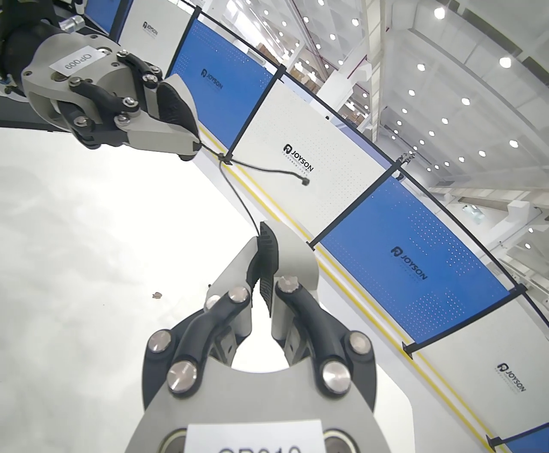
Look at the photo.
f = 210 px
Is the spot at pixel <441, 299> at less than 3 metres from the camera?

Yes

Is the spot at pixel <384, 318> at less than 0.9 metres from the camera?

No

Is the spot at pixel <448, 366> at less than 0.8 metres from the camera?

No

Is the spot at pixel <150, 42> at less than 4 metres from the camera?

Yes

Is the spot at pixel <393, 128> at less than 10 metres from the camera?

Yes

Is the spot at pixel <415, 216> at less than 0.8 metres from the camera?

No

